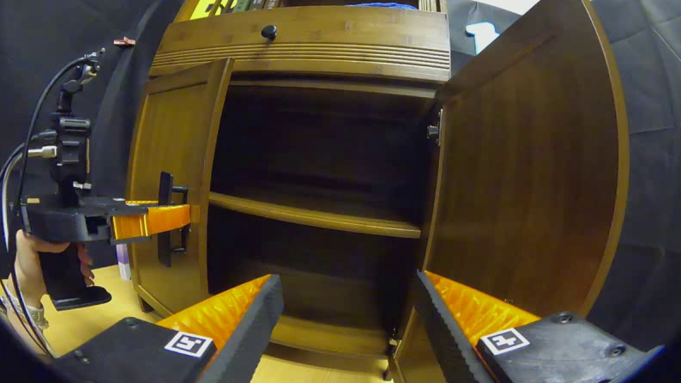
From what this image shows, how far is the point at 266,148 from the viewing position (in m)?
0.782

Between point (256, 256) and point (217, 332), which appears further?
point (256, 256)

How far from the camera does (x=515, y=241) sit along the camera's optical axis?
0.522 ft

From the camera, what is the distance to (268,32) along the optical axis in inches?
13.90

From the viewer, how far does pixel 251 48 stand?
1.233 feet

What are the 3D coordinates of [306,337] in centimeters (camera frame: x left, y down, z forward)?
(6.6, 32.9, 47.1)

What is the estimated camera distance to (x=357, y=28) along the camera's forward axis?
0.351 m

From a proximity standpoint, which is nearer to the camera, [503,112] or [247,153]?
[503,112]

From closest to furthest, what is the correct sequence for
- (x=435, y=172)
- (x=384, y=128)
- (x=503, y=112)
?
1. (x=503, y=112)
2. (x=435, y=172)
3. (x=384, y=128)

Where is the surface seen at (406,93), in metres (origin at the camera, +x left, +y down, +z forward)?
(-0.095, -0.159, 0.363)

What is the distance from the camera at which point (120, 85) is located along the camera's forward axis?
763 mm

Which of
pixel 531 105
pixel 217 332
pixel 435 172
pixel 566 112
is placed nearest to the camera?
pixel 217 332

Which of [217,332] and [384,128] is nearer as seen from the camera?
[217,332]

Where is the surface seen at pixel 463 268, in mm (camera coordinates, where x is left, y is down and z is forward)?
(-114, 86, 232)

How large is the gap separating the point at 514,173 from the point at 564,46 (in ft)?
0.347

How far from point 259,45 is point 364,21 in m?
0.179

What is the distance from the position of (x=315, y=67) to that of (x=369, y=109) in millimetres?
211

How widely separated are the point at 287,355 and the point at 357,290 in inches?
11.85

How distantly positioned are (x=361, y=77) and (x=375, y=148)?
392 millimetres

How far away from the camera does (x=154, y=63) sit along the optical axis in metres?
0.399

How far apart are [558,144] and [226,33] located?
1.684 ft

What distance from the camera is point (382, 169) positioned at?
29.17 inches

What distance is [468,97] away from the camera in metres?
0.246
